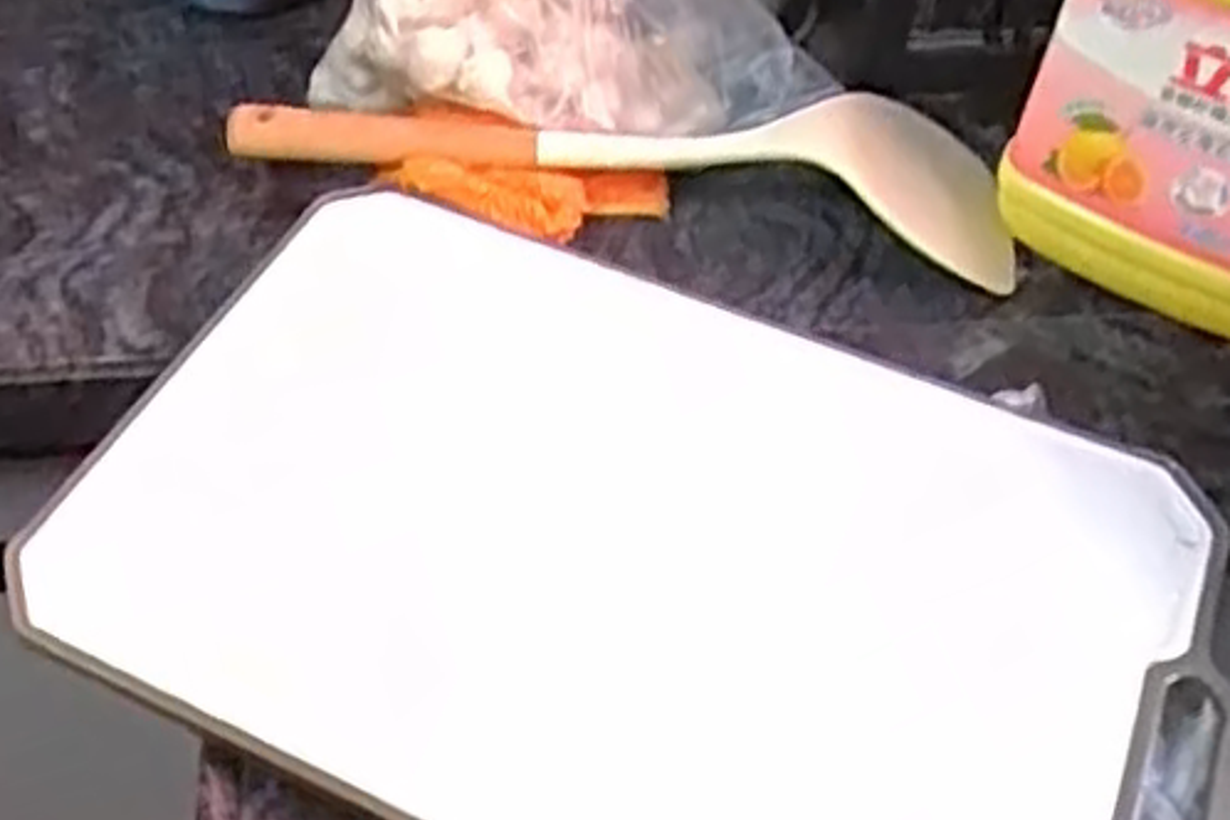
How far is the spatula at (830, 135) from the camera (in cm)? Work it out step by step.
Edge pixels: (228, 109), (1016, 254)
True span: about 36.2 cm
Span in pixels = sqrt((1016 - 228)^2 + (254 - 109)^2) = 801 px
Focal length: about 1420 px
Depth = focal length * true span / span in pixels = 1420 * 36.2 / 801 = 64.2 cm
